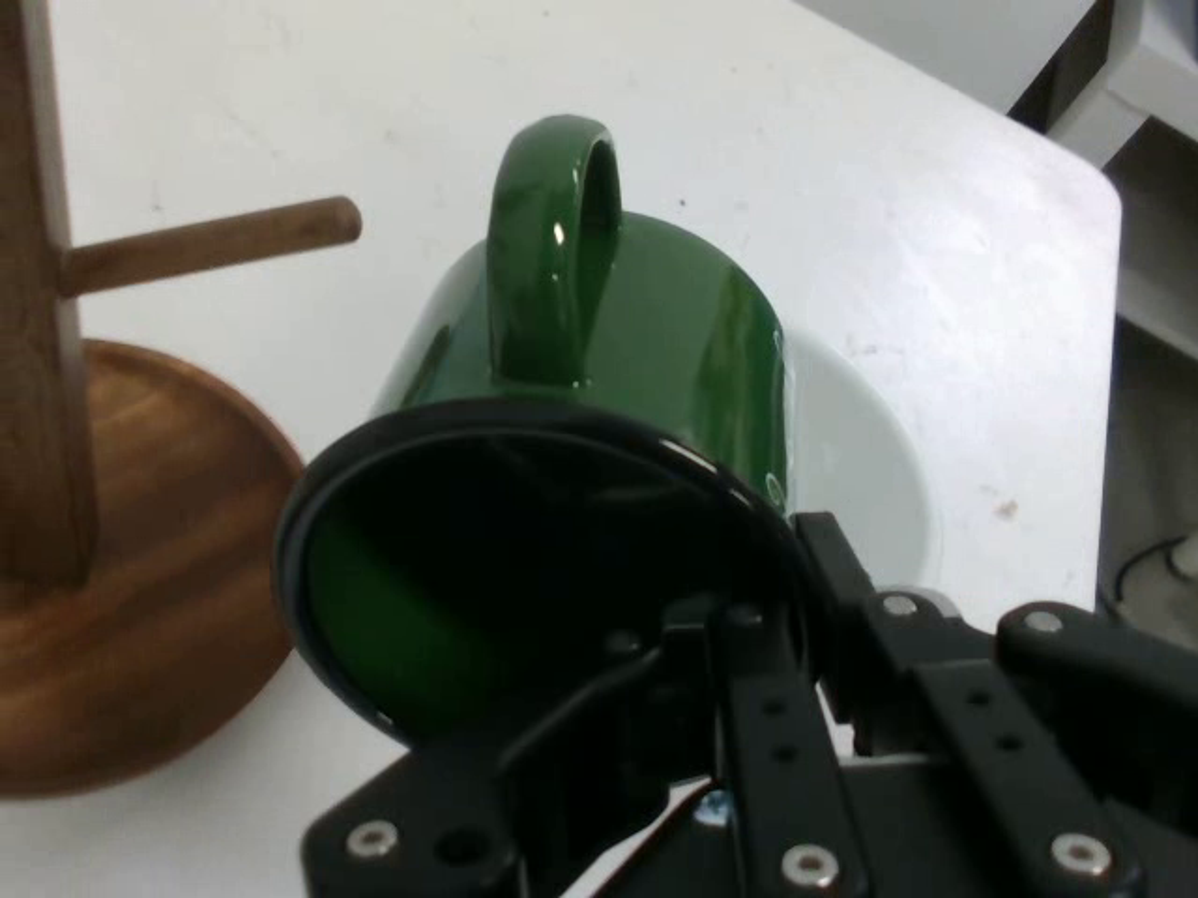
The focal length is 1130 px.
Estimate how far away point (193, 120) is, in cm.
45.3
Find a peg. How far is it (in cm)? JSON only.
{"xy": [208, 246], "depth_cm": 23.1}
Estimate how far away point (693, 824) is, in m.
0.112
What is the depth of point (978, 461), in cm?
50.2
